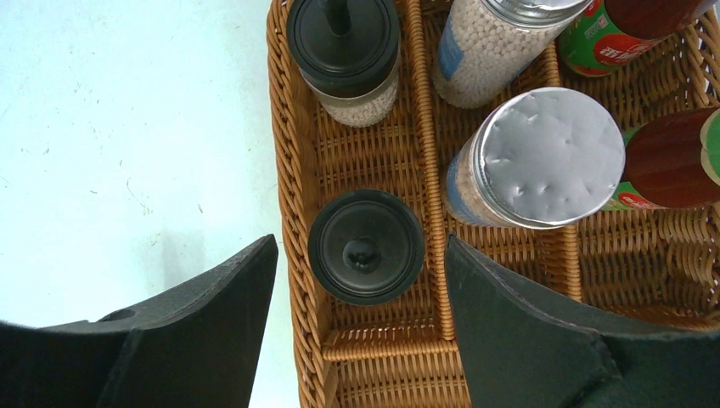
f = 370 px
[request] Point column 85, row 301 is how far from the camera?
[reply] About 32.9 centimetres.
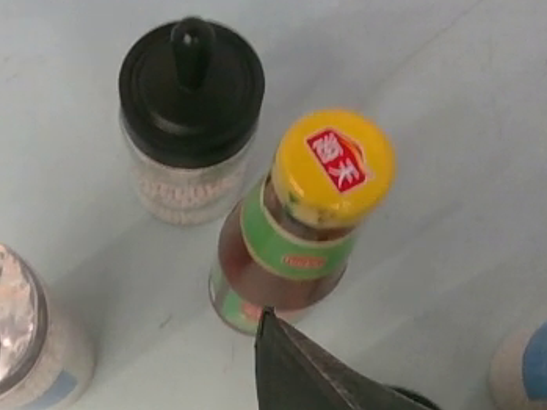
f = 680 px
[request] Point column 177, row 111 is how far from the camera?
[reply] About 28.1 centimetres.
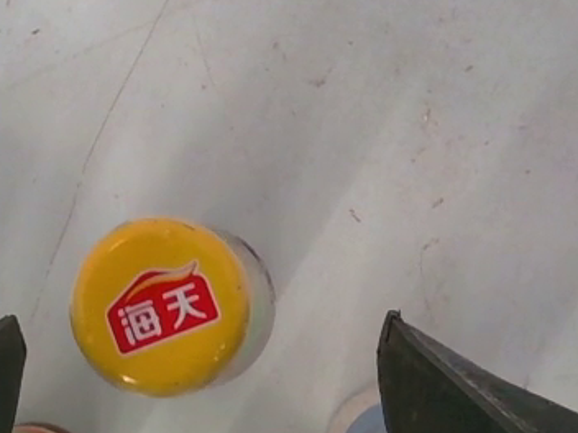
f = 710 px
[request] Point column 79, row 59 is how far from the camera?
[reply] About 31.8 centimetres.
